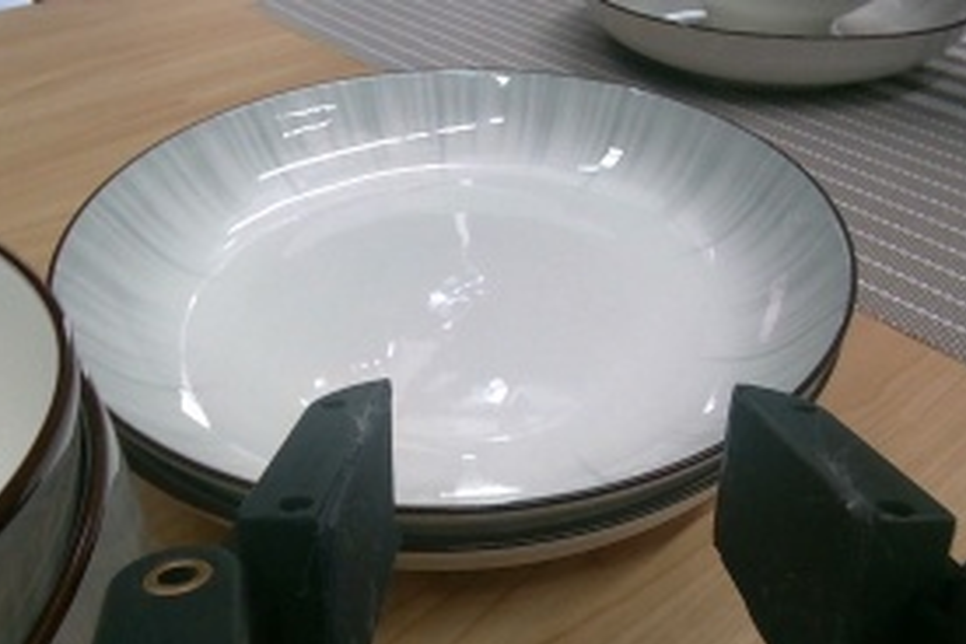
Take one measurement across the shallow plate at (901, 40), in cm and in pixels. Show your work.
Physical span ≈ 12.9 cm
Edges: (624, 43), (953, 43)
Apparent span = 953 − 624 = 329 px
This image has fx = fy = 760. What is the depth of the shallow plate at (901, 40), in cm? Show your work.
Distance = focal length × physical span ÷ apparent span = 760 × 12.9 ÷ 329 = 29.8 cm
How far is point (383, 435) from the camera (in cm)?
9.3
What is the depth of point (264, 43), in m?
0.377
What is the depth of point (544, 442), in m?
0.164
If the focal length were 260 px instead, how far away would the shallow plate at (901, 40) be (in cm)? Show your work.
Distance = focal length × physical span ÷ apparent span = 260 × 12.9 ÷ 329 = 10.2 cm
